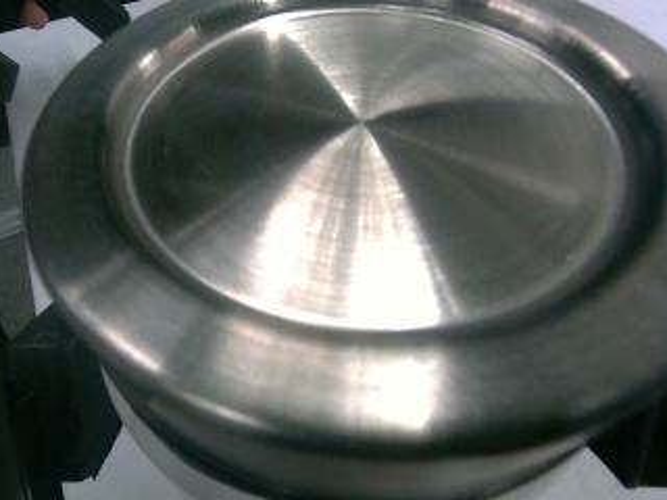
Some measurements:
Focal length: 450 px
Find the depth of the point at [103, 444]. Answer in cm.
~8.2 centimeters

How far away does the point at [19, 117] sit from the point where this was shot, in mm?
~290 millimeters

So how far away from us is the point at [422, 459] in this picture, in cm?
~5.7 centimeters

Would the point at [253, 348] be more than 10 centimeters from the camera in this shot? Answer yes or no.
No

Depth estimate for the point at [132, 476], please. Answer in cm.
~15.9 centimeters

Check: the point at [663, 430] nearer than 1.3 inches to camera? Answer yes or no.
No

